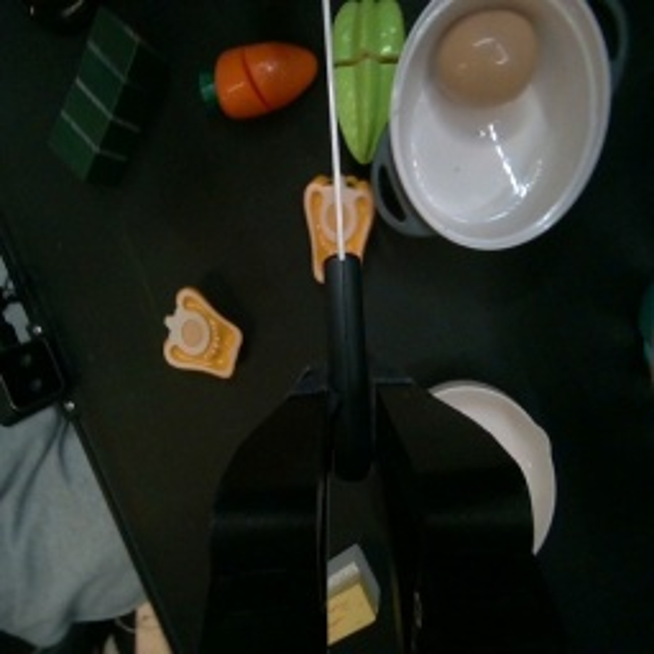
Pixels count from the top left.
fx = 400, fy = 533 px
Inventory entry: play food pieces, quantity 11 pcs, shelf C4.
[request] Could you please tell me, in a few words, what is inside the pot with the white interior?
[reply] A brown egg
[request] Find the depth of the white plate near [527, 448].
[reply] It's about 26.7 centimeters away.
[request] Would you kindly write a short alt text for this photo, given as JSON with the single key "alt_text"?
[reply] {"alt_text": "A black gripper holds a knife over a dark surface with toy vegetables, an egg in a pot and a white dish."}
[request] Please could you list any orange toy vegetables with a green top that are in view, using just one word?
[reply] Carrot
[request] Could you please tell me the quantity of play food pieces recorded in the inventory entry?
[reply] The recorded quantity of play food pieces is 11 pcs.
[request] Which is nearer to the camera, would you say: pixel [519, 489] or the white bowl near [509, 126]?
[reply] Pixel [519, 489] is closest.
